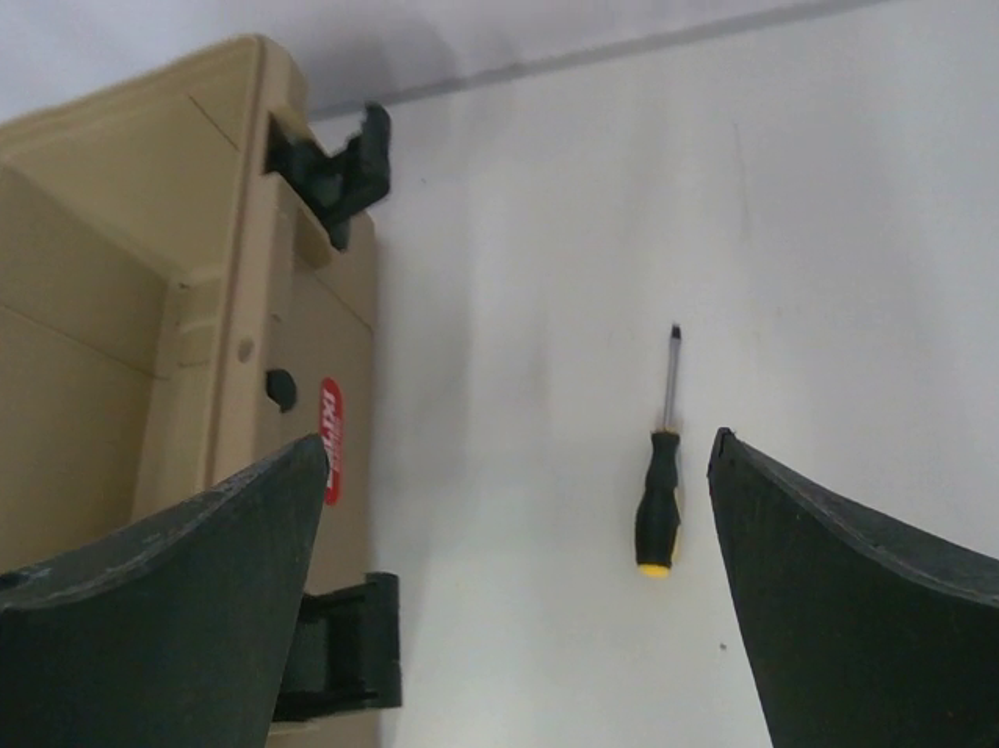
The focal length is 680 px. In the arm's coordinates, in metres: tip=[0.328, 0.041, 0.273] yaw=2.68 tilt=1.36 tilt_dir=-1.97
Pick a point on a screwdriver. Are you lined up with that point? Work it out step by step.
Screwdriver: at (658, 507)
Where the gripper would land if lowered straight down: (659, 604)
Offset right in the picture ≈ 0.006 m
Offset up in the picture ≈ 0.048 m
Picture right, in the arm's axes = (cos(yaw), sin(yaw)) = (cos(2.68), sin(2.68)) = (-0.895, 0.445)
Picture up, in the arm's axes = (-sin(yaw), cos(yaw)) = (-0.445, -0.895)
Move = offset right × picture right + offset up × picture up = 0.006 × (-0.895, 0.445) + 0.048 × (-0.445, -0.895) = (-0.027, -0.040) m
Goal = tip + move = (0.328, 0.041) + (-0.027, -0.040) = (0.301, 0.001) m
Length of the move = √((-0.027)² + (-0.040)²) = 0.048 m
Lined up (within 0.02 m)? 0.048 ≥ 0.02, so no
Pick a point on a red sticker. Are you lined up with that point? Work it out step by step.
Red sticker: at (331, 396)
Where the gripper would land if lowered straight down: (659, 604)
Offset right in the picture ≈ -0.178 m
Offset up in the picture ≈ 0.120 m
Picture right, in the arm's axes = (cos(yaw), sin(yaw)) = (cos(2.68), sin(2.68)) = (-0.895, 0.445)
Picture up, in the arm's axes = (-sin(yaw), cos(yaw)) = (-0.445, -0.895)
Move = offset right × picture right + offset up × picture up = -0.178 × (-0.895, 0.445) + 0.120 × (-0.445, -0.895) = (0.106, -0.187) m
Goal = tip + move = (0.328, 0.041) + (0.106, -0.187) = (0.434, -0.146) m
Length of the move = √(0.106² + (-0.187)²) = 0.215 m
Lined up (within 0.02 m)? 0.215 ≥ 0.02, so no
